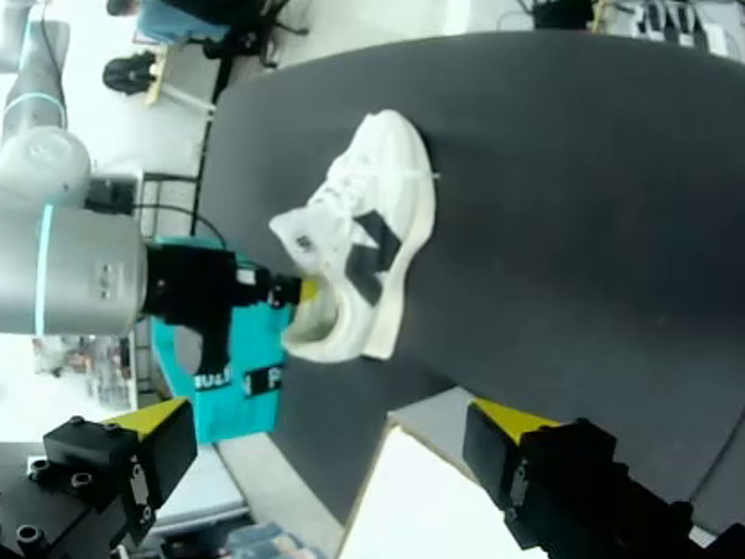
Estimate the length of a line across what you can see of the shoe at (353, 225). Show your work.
Physical span ≈ 22.5 cm
Edges: (347, 150), (364, 354)
Span in pixels = sqrt((364 - 347)^2 + (354 - 150)^2) = 205 px
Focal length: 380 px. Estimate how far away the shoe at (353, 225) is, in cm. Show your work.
Distance = focal length * physical span / span in pixels = 380 * 22.5 / 205 = 41.7 cm
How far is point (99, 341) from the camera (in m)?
2.900
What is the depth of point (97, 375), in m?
2.977
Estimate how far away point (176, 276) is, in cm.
27.5
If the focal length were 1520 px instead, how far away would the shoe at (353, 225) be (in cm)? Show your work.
Distance = focal length * physical span / span in pixels = 1520 * 22.5 / 205 = 166.8 cm
